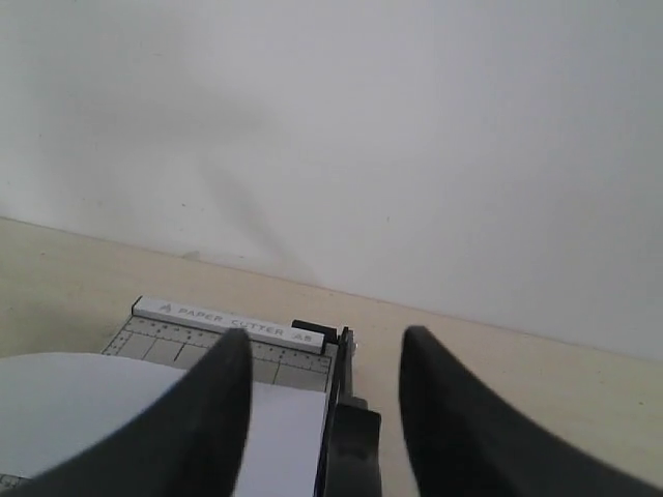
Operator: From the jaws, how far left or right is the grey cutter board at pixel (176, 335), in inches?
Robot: Left by 4.8 in
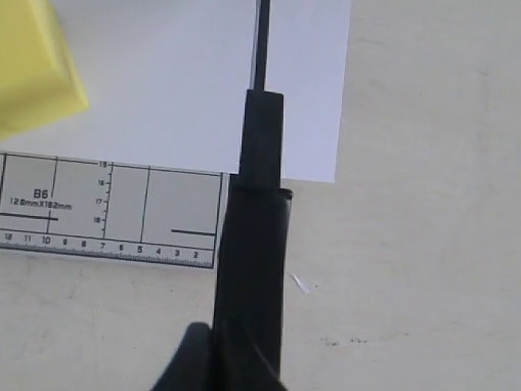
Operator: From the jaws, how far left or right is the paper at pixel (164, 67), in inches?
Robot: Left by 1.0 in
